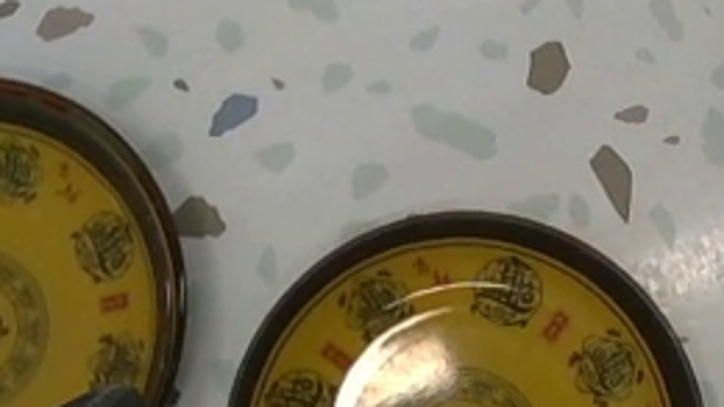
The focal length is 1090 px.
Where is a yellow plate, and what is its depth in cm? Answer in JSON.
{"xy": [466, 344], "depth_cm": 35.6}
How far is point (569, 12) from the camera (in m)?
0.376
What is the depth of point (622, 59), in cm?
37.2
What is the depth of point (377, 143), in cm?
37.3
